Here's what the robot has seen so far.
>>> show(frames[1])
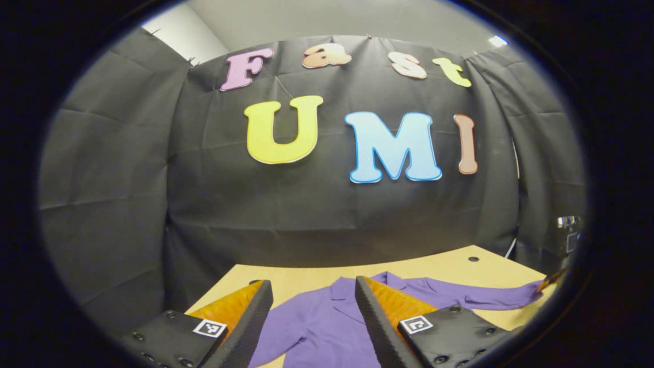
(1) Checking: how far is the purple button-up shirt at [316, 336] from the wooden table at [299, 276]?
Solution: 34.8cm
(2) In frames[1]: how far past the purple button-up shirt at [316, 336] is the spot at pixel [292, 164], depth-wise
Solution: 44.8cm
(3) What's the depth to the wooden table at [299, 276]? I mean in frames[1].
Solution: 63.4cm
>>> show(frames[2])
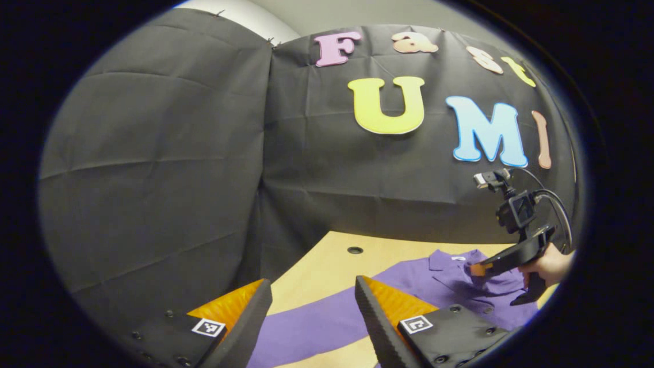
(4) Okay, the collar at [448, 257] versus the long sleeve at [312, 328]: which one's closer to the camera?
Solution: The long sleeve
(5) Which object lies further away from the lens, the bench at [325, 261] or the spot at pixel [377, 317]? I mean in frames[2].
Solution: The bench at [325, 261]
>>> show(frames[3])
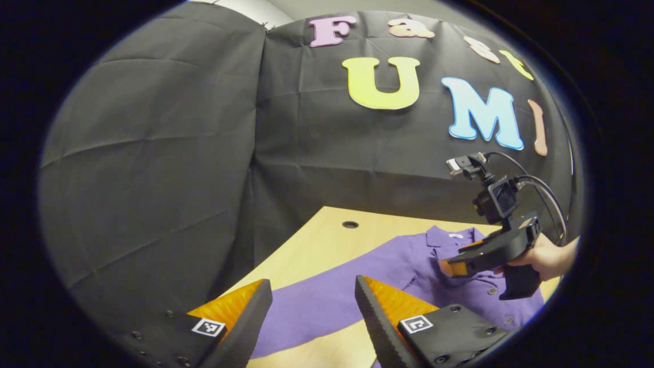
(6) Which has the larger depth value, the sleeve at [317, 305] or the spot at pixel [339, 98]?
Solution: The spot at pixel [339, 98]
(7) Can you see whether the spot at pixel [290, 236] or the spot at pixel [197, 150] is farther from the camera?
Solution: The spot at pixel [290, 236]
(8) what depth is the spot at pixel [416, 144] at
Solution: 69.2cm
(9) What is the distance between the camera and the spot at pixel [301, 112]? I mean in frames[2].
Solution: 92.3cm
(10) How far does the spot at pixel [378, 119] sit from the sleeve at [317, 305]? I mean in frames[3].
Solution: 77.2cm
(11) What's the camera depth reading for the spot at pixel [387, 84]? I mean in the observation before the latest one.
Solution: 75.6cm
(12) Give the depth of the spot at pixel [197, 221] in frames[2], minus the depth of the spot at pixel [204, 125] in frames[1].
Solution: -15.2cm
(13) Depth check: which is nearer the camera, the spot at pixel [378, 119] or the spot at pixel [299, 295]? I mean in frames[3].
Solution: The spot at pixel [299, 295]
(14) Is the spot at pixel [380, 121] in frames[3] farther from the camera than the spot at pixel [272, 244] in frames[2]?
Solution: No
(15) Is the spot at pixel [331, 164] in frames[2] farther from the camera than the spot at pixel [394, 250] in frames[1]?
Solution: Yes
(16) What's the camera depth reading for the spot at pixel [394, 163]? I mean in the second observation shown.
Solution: 75.2cm
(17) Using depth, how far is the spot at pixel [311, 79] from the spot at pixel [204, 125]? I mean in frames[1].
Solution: 62.5cm
